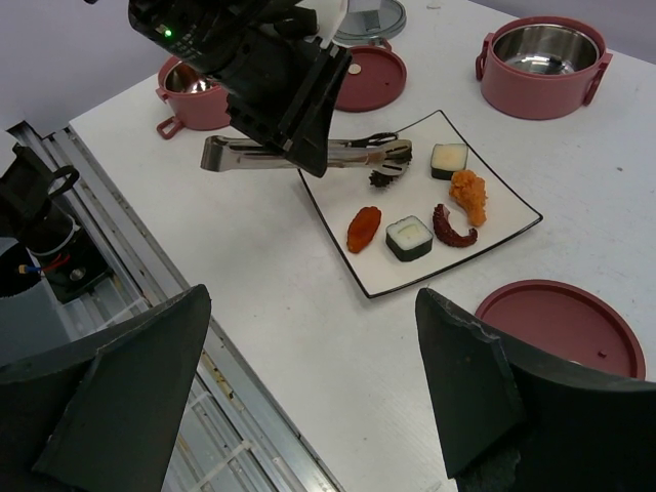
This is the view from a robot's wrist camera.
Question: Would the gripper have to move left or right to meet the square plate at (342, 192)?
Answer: right

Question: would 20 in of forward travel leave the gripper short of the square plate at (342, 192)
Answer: no

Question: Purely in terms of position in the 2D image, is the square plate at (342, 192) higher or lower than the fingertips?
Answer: higher

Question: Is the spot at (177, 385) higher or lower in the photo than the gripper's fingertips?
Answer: lower

